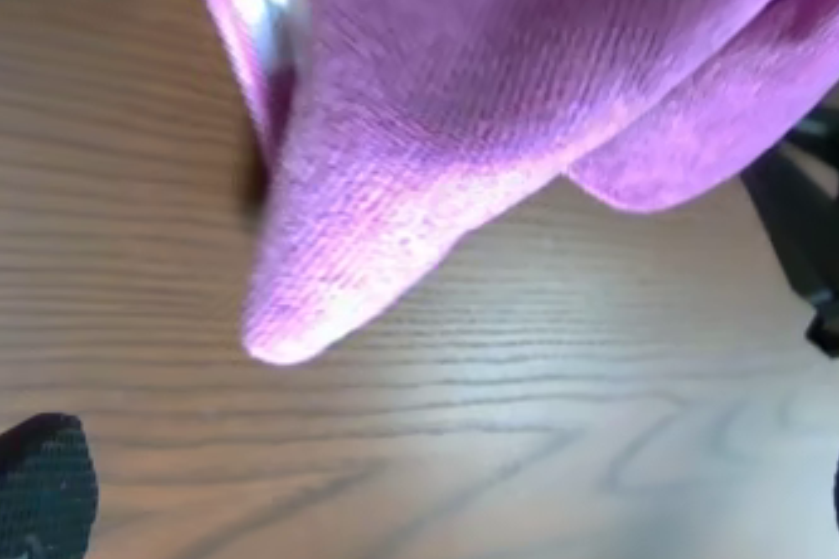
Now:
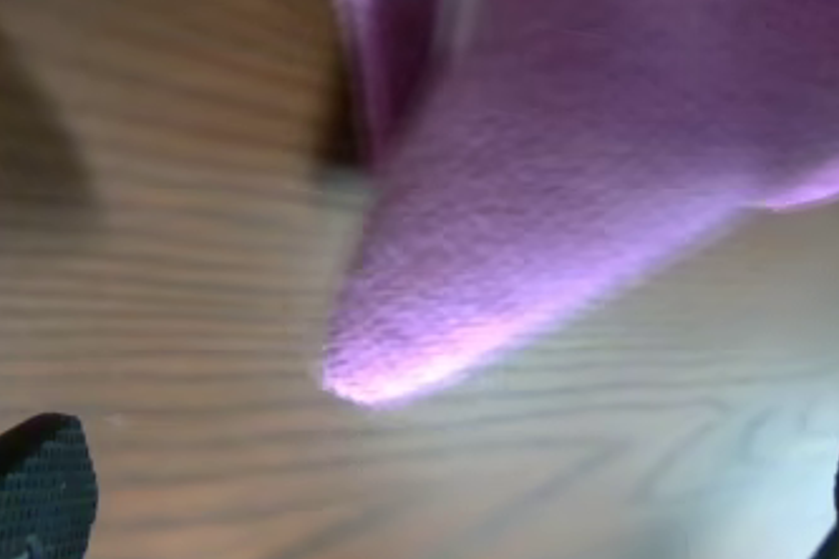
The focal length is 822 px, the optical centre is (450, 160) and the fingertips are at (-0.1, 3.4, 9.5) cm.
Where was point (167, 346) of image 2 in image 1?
[144, 337]
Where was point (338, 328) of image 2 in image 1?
[245, 307]
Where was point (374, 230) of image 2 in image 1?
[258, 236]
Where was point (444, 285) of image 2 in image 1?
[309, 269]
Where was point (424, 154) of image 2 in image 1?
[285, 180]
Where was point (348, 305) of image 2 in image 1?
[251, 292]
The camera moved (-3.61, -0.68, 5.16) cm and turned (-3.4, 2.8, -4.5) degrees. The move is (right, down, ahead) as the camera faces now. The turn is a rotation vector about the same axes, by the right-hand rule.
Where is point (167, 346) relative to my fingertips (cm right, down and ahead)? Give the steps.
Match in image 1: (144, 337)
Lens distortion: small
With the camera's turn undone = (144, 337) rotated by (3.4, -2.8, 4.5) degrees = (90, 263)
Parallax in y = 263 - 346 = -83 px
Pixels from centre = 263 - 160 = 103 px
Depth = (focal length × move down - pixels from centre × move ahead) / parallax = (822 × (-0.68) - 103 × 5.16) / (-83) = (-558.96 - 531.48) / (-83) = -1090.44 / (-83) = 13.1 cm
Right of the camera = (x - centre x) × depth / focal length = (167 - 450) × 13.1 / 822 = -4.5 cm
Down from the camera = (y - centre y) × depth / focal length = (346 - 160) × 13.1 / 822 = 3.0 cm
From the fingertips = (right, down, depth) - fingertips = (-4.5, 3.0, 13.1) - (-0.1, 3.4, 9.5) = (-4.4, -0.4, 3.6) cm
Between the fingers? no
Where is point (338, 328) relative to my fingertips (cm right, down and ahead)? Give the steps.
Match in image 1: (245, 307)
Lens distortion: small
With the camera's turn undone = (245, 307) rotated by (3.4, -2.8, 4.5) degrees = (195, 241)
Parallax in x = 195 - 338 = -143 px
Pixels from centre = 195 - 450 = -255 px
Depth = (focal length × move right - pixels from centre × move ahead) / parallax = (822 × (-3.61) - (-255) × 5.16) / (-143) = (-2967.42 - (-1315.8)) / (-143) = -1651.62 / (-143) = 11.5 cm
Right of the camera = (x - centre x) × depth / focal length = (338 - 450) × 11.5 / 822 = -1.6 cm
Down from the camera = (y - centre y) × depth / focal length = (328 - 160) × 11.5 / 822 = 2.4 cm
From the fingertips = (right, down, depth) - fingertips = (-1.6, 2.4, 11.5) - (-0.1, 3.4, 9.5) = (-1.5, -1.0, 2.0) cm
Between the fingers? no
